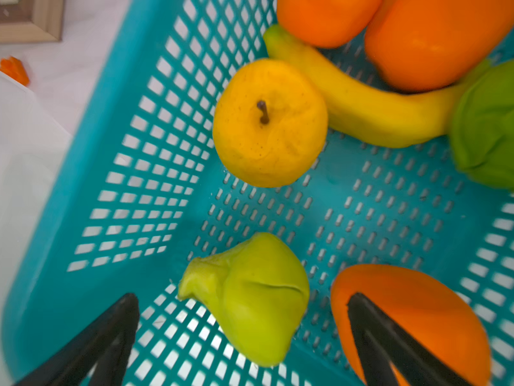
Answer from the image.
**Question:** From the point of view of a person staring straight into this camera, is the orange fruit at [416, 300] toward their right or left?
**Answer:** Left.

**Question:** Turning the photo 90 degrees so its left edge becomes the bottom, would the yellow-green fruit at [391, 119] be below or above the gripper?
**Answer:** Above.

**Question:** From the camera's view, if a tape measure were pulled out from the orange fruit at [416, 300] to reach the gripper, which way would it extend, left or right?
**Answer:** Left.

